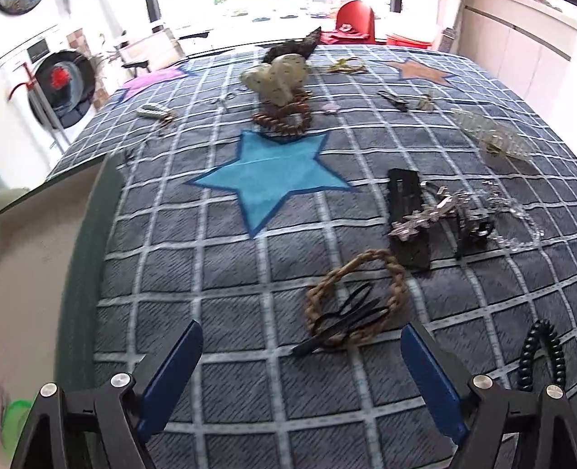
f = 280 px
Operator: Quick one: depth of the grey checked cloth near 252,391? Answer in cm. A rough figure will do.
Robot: 13cm or so.
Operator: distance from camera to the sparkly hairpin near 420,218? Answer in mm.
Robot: Roughly 169mm.
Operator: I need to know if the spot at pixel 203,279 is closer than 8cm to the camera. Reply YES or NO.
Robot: NO
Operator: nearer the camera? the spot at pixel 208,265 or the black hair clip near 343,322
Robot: Looks like the black hair clip near 343,322.
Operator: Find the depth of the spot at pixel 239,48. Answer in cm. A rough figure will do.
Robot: Estimated at 165cm.
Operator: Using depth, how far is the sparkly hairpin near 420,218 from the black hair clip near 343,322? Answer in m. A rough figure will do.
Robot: They're about 0.09m apart.
